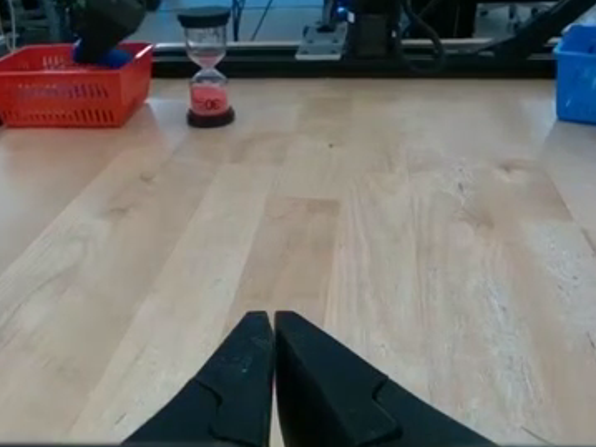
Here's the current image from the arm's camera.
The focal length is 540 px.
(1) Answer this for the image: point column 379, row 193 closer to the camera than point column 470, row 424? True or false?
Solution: false
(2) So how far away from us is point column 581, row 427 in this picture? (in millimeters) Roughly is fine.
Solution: 217 mm
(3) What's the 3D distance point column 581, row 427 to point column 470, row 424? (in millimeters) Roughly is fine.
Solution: 40 mm
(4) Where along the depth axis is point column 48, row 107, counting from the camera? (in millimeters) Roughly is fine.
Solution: 482 mm
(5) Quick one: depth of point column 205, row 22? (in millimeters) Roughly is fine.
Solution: 451 mm
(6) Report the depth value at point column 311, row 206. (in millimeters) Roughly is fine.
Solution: 363 mm
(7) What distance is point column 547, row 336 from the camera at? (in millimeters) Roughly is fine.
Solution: 261 mm
